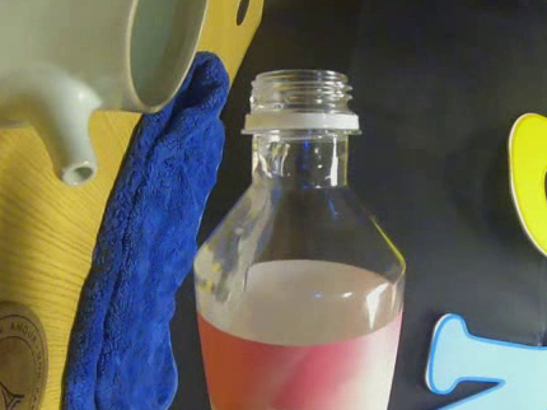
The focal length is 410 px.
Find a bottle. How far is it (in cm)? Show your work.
Location: (297, 264)
Edges: (197, 308), (401, 308)
Apparent size = 401 - 197 = 204 px
Physical size ≈ 4.9 cm
Depth = focal length × physical size / apparent size = 410 × 4.9 / 204 = 9.8 cm
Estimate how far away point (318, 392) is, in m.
0.092
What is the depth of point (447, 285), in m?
0.504
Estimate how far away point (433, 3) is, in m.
0.558
